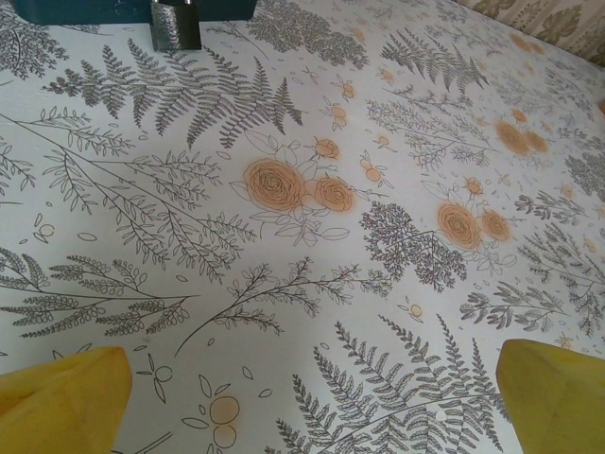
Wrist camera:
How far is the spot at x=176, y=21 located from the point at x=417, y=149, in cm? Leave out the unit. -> 20.4
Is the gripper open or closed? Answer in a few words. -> It is open.
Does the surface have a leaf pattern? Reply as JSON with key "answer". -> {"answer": "yes"}
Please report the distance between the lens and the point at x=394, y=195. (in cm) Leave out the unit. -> 27.0
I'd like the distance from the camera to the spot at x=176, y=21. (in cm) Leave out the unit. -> 23.9
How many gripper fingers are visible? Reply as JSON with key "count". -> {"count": 2}
